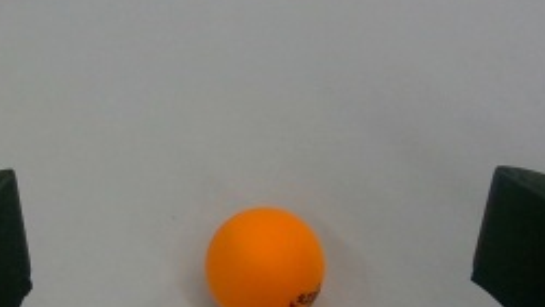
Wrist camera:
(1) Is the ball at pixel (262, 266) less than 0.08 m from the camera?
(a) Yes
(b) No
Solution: b
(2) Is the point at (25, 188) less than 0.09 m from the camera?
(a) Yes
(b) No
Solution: b
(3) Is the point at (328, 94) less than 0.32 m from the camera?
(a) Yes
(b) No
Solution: a
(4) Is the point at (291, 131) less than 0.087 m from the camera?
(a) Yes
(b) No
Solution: b
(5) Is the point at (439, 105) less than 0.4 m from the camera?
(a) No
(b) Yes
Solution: b
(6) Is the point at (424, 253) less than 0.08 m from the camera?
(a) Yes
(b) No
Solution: b
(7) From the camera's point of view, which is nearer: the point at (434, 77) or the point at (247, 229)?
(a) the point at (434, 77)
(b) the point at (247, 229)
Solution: b
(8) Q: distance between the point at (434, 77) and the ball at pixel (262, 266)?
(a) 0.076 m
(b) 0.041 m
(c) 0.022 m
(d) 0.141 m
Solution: d
